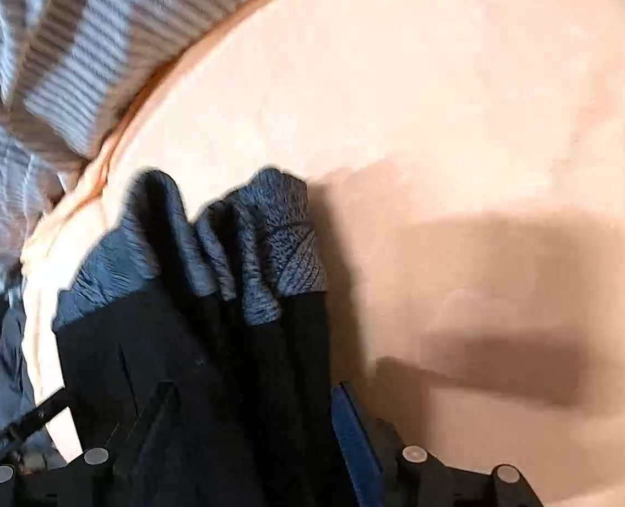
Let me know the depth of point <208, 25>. 22.5 cm.
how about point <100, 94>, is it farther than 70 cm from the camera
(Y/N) N.
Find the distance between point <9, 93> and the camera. 20.3 cm.
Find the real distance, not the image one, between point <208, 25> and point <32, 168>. 31.2 cm.
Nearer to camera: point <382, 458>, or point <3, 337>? Point <382, 458>.
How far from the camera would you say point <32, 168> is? 32.9 cm.
